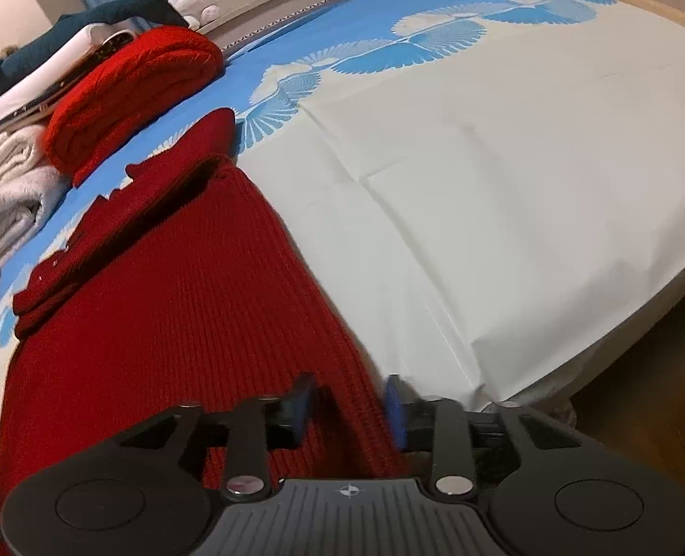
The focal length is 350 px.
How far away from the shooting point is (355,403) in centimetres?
13.6

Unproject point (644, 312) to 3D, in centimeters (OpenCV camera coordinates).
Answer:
(17.5, 1.7, 15.0)

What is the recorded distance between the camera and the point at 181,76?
0.780 metres

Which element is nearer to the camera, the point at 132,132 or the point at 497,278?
the point at 497,278

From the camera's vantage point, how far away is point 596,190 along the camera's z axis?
191 mm

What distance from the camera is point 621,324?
148 mm

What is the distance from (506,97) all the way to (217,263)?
11.86 inches

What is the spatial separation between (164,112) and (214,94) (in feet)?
0.800

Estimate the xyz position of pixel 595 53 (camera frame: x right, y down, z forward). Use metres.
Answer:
(0.327, -0.304, 0.307)

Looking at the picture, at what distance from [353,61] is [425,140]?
12.27 inches

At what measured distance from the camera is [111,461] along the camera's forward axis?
2.16 inches

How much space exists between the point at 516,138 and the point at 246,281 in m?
0.232

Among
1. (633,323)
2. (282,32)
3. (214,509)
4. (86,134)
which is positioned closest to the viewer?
(214,509)

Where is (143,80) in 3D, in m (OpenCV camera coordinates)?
(-0.528, -0.532, 0.729)

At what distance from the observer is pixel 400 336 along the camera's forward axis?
0.183 metres

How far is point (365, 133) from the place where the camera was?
0.326 m

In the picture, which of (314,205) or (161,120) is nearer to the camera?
(314,205)

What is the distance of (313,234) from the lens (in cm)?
26.0

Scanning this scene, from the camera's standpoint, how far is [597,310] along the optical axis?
153 millimetres

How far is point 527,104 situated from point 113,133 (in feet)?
3.292

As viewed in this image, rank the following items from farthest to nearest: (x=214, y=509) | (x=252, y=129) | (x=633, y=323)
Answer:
1. (x=252, y=129)
2. (x=633, y=323)
3. (x=214, y=509)

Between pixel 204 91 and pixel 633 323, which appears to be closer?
pixel 633 323

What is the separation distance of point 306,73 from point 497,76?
32.8 centimetres
